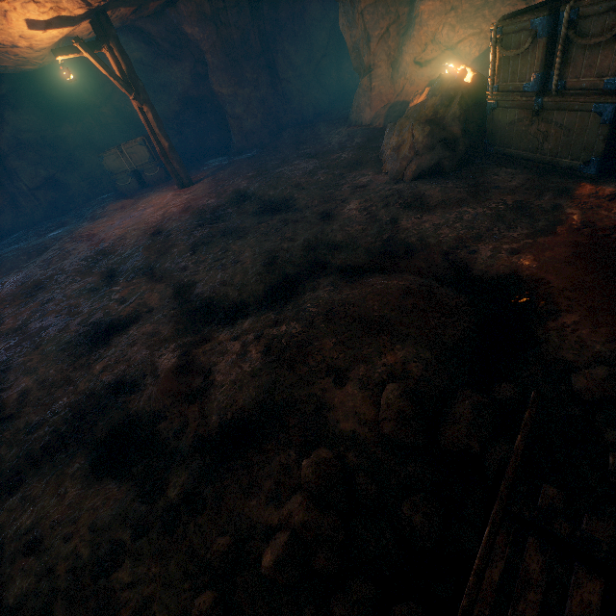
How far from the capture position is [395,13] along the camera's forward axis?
8117 mm

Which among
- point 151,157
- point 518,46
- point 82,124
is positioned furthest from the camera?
point 82,124

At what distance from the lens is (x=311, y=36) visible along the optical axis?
14.4 metres

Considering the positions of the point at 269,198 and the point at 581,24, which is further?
the point at 269,198

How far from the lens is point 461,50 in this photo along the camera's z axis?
24.2 ft

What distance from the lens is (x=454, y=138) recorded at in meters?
5.29

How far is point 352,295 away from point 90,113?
1800 centimetres

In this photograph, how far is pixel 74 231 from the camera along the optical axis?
35.6 feet

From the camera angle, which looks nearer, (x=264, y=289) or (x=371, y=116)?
(x=264, y=289)

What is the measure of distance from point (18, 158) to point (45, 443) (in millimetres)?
16511

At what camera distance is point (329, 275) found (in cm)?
403

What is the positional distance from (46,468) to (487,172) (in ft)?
22.1

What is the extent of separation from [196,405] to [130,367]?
1389 millimetres

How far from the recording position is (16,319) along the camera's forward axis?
599cm

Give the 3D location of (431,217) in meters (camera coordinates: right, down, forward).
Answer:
(1.75, -1.29, 4.36)

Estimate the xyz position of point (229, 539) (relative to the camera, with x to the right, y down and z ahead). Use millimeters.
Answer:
(-464, 1368, 1820)

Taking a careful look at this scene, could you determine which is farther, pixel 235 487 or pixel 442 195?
pixel 442 195

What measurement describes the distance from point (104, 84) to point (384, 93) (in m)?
13.1

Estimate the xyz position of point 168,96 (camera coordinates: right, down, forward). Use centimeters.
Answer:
(-635, -965, 1407)

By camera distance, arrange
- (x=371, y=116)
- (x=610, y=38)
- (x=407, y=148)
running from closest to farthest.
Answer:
1. (x=610, y=38)
2. (x=407, y=148)
3. (x=371, y=116)

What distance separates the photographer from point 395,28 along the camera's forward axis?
8242mm

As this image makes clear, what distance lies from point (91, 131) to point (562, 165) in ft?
62.4

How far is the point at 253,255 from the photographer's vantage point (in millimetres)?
5035
